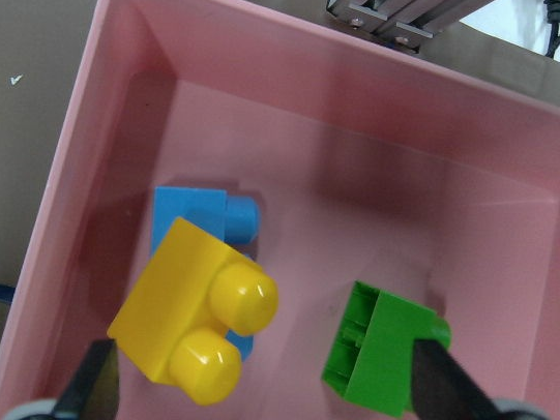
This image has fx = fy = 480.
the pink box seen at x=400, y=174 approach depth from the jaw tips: 6 inches
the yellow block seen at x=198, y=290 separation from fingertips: 2 inches
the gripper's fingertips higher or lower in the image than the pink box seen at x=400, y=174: Lower
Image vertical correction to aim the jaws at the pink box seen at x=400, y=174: Up
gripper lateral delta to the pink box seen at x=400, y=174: Right: 4 inches
